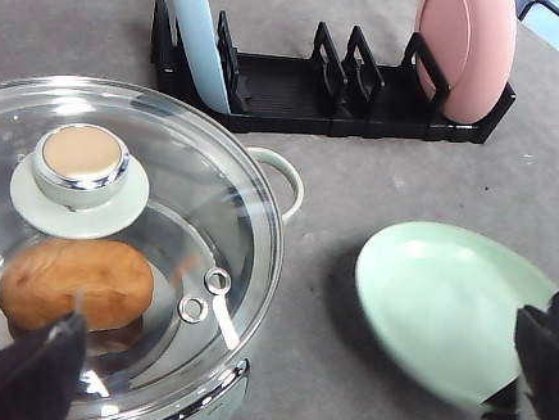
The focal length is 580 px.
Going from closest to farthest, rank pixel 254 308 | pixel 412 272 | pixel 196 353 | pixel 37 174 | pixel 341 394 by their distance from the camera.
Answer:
pixel 37 174
pixel 196 353
pixel 254 308
pixel 341 394
pixel 412 272

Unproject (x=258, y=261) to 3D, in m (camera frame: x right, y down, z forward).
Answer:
(-0.014, 0.033, 0.380)

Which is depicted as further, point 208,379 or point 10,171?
point 10,171

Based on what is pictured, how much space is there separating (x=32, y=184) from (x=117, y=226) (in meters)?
0.051

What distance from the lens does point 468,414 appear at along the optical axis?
48.7cm

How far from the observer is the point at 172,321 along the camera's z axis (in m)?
0.442

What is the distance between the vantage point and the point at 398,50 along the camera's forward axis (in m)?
0.815

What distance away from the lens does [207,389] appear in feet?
1.061

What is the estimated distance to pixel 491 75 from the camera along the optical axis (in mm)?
590

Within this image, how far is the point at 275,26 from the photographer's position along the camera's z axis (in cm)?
77.9

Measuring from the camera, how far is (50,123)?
412 mm

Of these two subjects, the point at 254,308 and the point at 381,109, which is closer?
the point at 254,308

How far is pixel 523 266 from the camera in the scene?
21.50 inches

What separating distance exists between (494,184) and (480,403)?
0.330m

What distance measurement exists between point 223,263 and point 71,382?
1.130 feet

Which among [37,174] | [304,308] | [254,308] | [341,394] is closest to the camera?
[37,174]

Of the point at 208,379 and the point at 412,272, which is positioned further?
the point at 412,272

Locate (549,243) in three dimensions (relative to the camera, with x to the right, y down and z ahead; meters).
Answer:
(0.302, 0.037, 0.641)

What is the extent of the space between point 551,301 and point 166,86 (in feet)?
1.277

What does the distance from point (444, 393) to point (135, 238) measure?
0.268 m

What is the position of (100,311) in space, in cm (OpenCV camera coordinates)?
(-11.3, 6.4, 37.9)

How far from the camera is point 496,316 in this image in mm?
533

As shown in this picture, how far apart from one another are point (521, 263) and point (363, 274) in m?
0.164
